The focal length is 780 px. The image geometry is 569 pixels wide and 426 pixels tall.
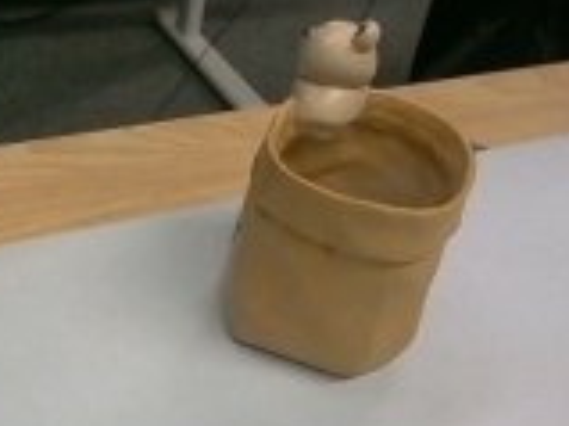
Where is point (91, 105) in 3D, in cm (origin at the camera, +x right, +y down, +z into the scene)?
(-40.4, -22.5, 158.7)

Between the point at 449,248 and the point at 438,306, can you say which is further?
the point at 449,248

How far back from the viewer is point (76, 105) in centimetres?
157.6

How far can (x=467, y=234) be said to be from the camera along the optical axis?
1.238 feet

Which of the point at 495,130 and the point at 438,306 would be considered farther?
the point at 495,130

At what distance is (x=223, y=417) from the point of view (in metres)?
0.262

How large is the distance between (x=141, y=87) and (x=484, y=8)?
0.707m

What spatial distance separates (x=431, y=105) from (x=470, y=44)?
99.3 centimetres

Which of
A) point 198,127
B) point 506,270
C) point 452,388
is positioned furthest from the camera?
point 198,127

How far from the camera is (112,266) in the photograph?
0.307 meters

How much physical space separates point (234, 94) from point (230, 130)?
126.5 centimetres

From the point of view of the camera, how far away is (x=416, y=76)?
60.53 inches

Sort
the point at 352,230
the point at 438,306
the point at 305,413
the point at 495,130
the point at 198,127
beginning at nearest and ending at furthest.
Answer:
the point at 352,230
the point at 305,413
the point at 438,306
the point at 198,127
the point at 495,130

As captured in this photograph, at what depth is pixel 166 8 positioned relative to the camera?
202.8 cm

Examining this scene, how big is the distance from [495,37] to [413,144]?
47.54 inches

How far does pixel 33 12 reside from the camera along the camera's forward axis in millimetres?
1885

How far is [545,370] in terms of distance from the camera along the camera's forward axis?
0.317 meters

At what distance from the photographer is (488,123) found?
510mm

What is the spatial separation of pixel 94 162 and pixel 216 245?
0.099 metres

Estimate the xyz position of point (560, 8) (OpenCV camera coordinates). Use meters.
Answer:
(0.411, -0.312, 1.291)

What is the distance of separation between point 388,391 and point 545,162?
0.208 metres

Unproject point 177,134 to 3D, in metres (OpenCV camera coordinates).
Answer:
(-0.061, -0.044, 0.432)

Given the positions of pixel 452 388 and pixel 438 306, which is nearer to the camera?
pixel 452 388
